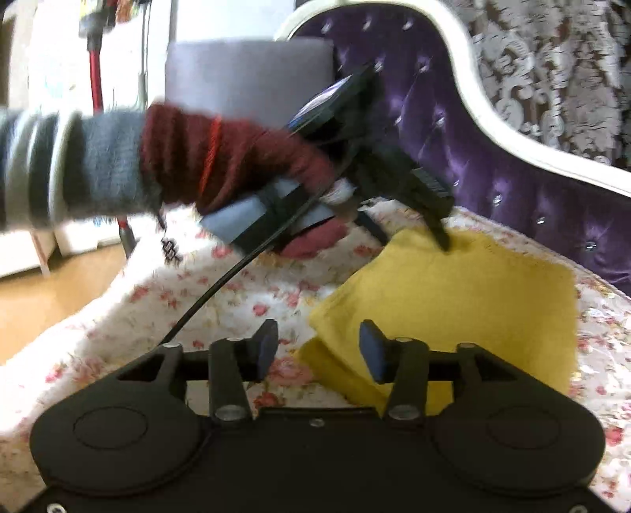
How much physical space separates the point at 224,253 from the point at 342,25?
0.621 m

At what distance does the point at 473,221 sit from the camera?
16.54 inches

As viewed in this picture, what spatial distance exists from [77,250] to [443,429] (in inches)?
58.88

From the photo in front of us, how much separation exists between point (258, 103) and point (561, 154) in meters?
0.540

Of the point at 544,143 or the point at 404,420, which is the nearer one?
the point at 404,420

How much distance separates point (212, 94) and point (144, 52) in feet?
2.160

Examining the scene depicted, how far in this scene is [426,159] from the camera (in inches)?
21.21

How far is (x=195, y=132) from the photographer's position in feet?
0.393

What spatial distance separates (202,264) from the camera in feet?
0.926

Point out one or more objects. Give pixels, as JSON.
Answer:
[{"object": "wooden floor", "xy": [47, 292]}, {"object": "yellow garment", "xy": [465, 299]}]

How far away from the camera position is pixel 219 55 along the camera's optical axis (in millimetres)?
431

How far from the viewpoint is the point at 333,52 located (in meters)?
0.534

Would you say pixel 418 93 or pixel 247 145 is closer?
pixel 247 145

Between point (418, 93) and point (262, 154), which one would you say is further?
point (418, 93)

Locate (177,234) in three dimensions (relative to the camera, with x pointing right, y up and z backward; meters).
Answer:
(-0.192, 0.033, -0.371)

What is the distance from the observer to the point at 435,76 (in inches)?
19.15

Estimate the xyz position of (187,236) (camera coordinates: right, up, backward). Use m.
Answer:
(-0.170, 0.030, -0.358)

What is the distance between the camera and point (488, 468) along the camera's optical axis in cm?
3.4
